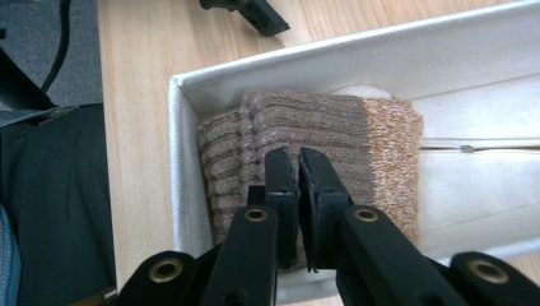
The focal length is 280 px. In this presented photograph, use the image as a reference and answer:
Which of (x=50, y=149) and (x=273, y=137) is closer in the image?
(x=273, y=137)

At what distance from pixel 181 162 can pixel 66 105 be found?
968 mm

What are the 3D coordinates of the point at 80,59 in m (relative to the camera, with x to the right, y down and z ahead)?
(-0.619, -0.307, 0.902)

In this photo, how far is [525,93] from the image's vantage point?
0.719ft

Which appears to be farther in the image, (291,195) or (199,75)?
(199,75)

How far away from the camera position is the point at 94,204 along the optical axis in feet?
0.915

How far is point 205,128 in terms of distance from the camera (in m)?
0.144

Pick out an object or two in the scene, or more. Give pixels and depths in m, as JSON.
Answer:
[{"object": "folded brown ribbed knit cloth", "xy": [319, 128], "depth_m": 0.144}]

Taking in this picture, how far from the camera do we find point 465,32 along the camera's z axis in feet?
0.473

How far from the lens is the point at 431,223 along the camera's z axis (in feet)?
0.648

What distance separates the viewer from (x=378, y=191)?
146 millimetres

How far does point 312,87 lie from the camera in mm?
165

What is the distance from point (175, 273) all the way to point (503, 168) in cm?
24.3

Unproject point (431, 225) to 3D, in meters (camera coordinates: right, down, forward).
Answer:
(0.116, 0.052, 0.197)

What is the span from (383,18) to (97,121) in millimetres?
324

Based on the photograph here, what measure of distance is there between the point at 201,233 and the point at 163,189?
11.2cm

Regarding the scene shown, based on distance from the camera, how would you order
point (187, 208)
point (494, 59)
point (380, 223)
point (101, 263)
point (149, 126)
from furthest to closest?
1. point (101, 263)
2. point (149, 126)
3. point (494, 59)
4. point (187, 208)
5. point (380, 223)

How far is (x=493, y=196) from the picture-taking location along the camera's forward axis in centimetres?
20.0
